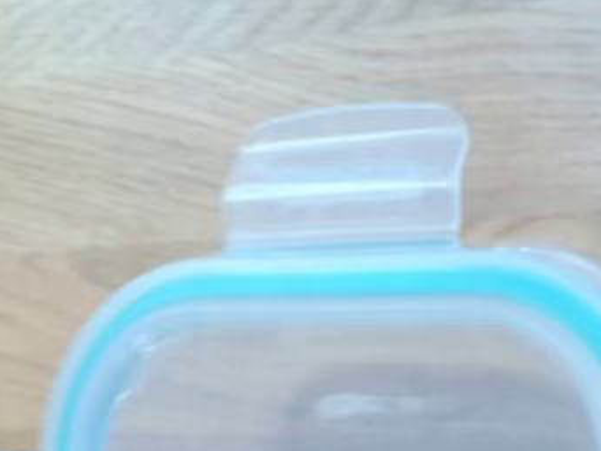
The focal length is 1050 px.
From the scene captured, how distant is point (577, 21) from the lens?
0.243 m

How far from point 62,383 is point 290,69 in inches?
4.20

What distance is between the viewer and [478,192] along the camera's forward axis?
0.247 m

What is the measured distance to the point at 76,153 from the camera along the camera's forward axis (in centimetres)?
31.2

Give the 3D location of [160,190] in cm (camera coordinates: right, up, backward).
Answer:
(-3.8, 0.9, -29.4)

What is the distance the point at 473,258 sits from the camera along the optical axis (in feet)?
0.790

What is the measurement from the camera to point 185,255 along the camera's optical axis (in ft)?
0.938

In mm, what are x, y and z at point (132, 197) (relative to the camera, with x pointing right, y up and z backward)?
(-46, 7, -299)

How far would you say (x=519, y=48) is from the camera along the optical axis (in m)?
0.250

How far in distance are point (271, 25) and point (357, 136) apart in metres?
0.043

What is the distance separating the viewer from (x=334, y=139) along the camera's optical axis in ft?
0.883

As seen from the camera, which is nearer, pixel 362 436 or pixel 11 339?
pixel 362 436

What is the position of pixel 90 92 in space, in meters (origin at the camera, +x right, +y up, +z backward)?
(-0.059, 0.038, -0.314)

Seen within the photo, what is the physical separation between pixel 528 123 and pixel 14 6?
0.559 feet

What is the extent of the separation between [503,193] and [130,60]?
121 mm

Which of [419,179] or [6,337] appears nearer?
[419,179]

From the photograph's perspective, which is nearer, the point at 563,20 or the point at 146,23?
the point at 563,20

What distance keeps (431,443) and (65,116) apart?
0.487ft

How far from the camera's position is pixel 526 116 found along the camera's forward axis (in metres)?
0.245

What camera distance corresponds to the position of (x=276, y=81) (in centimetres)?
28.2

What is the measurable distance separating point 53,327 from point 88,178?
0.043 meters
